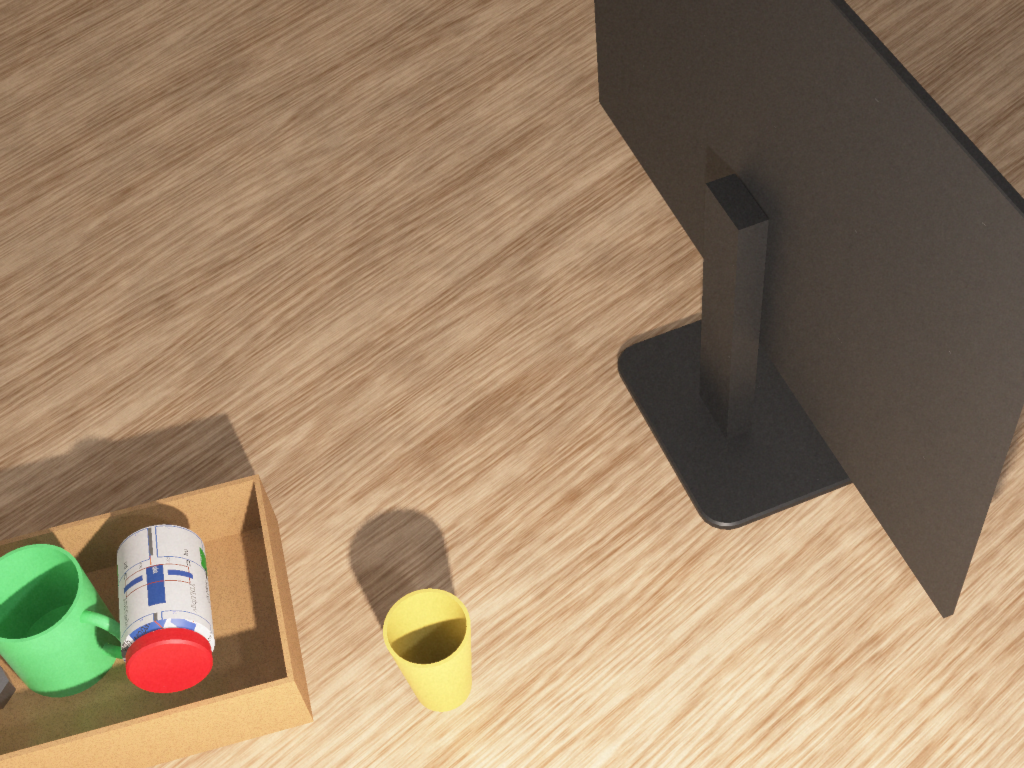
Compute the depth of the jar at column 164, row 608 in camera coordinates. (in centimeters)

approx. 107.9 cm

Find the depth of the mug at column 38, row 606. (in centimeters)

approx. 120.1 cm

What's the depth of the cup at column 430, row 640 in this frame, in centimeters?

approx. 113.4 cm

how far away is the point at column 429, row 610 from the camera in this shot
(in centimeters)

approx. 110.5 cm

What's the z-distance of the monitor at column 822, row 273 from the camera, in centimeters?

approx. 99.2 cm

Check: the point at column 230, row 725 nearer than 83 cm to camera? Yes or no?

no

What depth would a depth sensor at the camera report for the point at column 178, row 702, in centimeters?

approx. 115.5 cm

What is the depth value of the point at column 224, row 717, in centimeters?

approx. 109.5 cm

